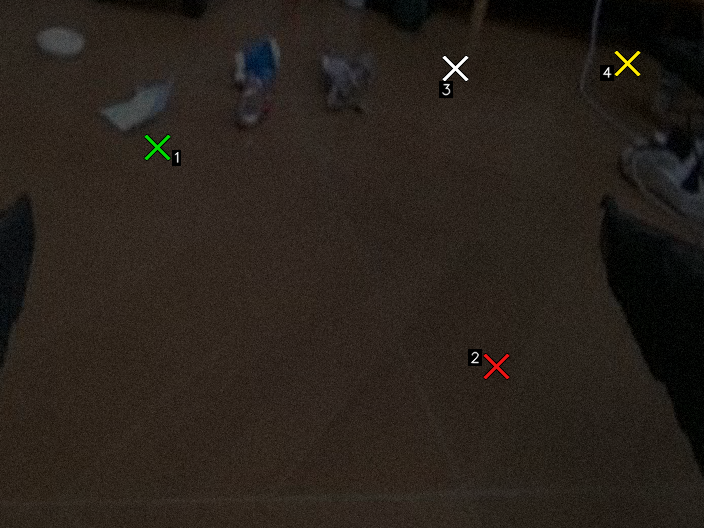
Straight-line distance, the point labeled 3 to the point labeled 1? Roughly 3.0 ft.
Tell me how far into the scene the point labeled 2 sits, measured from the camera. Its depth is about 2.9 ft.
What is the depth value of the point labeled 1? The point labeled 1 sits about 3.4 ft away.
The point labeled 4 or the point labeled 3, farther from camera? The point labeled 4 is the more distant one.
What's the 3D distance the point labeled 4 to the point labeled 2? About 4.9 ft apart.
